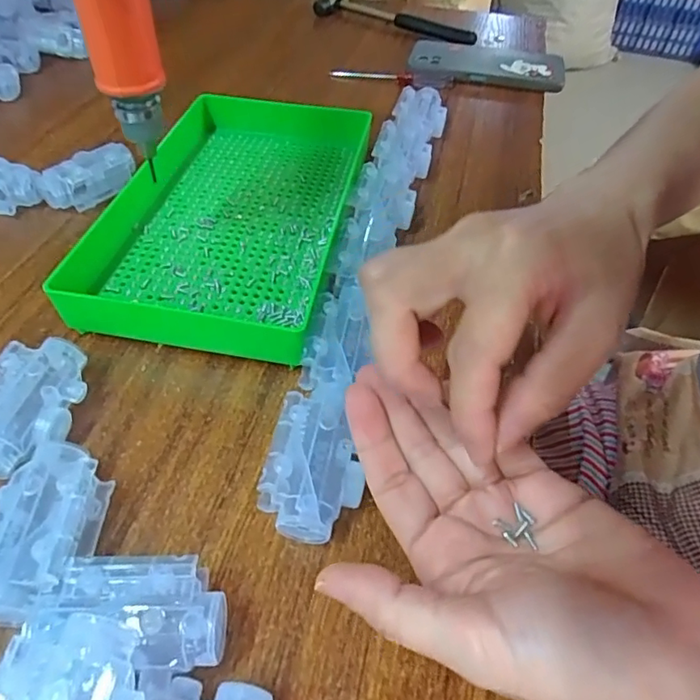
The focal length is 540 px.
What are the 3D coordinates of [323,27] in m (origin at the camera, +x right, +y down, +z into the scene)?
(-0.033, -0.397, 0.636)

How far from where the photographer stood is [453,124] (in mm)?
485

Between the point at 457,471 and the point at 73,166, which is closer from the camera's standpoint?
the point at 457,471

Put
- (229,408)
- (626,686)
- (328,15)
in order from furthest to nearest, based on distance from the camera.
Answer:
1. (328,15)
2. (229,408)
3. (626,686)

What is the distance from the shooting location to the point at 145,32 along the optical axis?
25.6cm

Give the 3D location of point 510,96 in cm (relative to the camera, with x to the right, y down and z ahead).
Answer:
(16.2, -25.7, 53.2)

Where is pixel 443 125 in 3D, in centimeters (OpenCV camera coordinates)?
(8.2, -19.9, 46.5)

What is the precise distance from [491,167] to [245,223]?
219 mm

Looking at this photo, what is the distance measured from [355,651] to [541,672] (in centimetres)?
8.4

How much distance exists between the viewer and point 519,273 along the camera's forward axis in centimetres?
18.3

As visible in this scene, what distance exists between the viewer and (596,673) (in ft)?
0.528

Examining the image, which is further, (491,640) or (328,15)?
(328,15)

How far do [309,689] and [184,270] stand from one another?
23.6cm

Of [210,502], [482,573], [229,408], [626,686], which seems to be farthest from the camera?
[229,408]

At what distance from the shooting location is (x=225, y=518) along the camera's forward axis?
0.255 meters

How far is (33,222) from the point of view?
381mm

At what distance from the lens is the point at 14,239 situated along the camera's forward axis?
0.370 metres

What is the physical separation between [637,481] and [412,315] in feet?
0.836

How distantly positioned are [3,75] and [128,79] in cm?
32.7

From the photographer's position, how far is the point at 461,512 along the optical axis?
0.721ft

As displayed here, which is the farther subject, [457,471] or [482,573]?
[457,471]

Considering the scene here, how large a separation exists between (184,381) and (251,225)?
125 millimetres

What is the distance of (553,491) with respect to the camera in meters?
0.220
